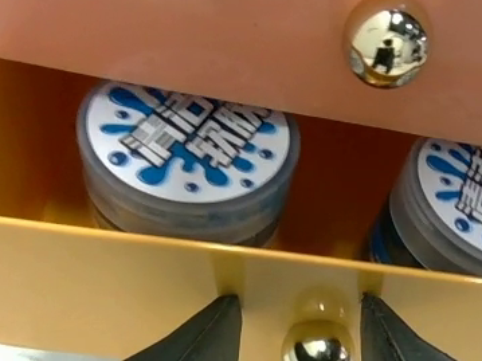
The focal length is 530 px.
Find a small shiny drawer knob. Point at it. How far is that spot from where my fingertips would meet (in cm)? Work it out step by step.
Where the fingertips would meet: at (295, 311), depth ≈ 14.9 cm
Small shiny drawer knob: at (387, 43), depth ≈ 12.5 cm
Forward = object depth − fingertip depth = 12.5 − 14.9 = -2.4 cm
Right of the fingertips ≈ 2.3 cm
Down from the fingertips ≈ -6.7 cm
Distance = √(forward² + right² + down²) = √((-2.4)² + 2.3² + (-6.7)²) = 7.5 cm
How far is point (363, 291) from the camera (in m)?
0.15
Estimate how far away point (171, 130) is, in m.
0.15
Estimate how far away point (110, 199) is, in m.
0.14
